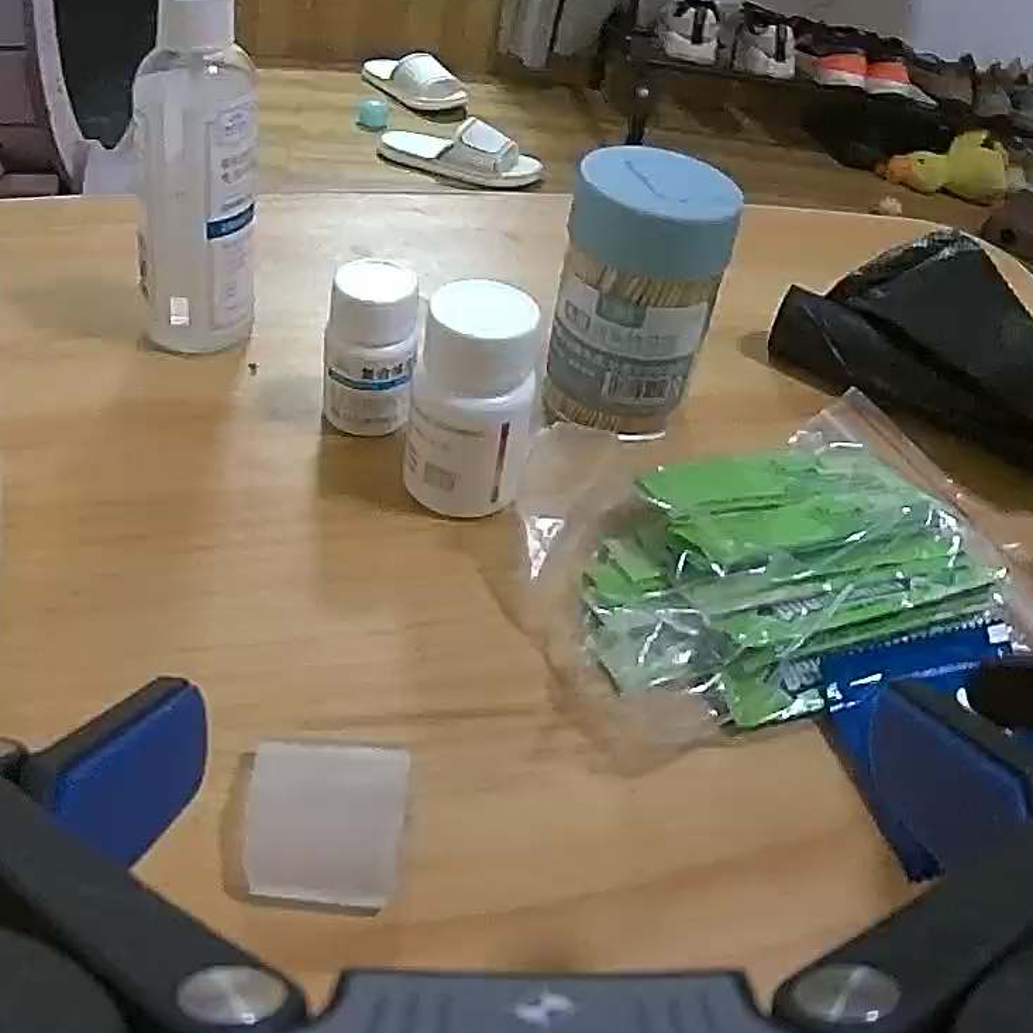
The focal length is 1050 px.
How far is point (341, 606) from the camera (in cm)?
26.0
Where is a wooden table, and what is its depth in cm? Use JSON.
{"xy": [269, 536], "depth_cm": 27.5}
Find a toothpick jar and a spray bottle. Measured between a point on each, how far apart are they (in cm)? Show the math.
Toothpick jar: at (643, 293), depth ≈ 29.9 cm
Spray bottle: at (195, 155), depth ≈ 29.0 cm
Gap in the image plane ≈ 13.8 cm
Depth gap = 29.9 − 29.0 = 0.9 cm
Straight-line distance = √(gap in the image plane² + depth gap²) = √(13.8² + 0.9²) = 13.8 cm
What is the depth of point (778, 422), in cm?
35.6
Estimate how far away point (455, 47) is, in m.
2.050
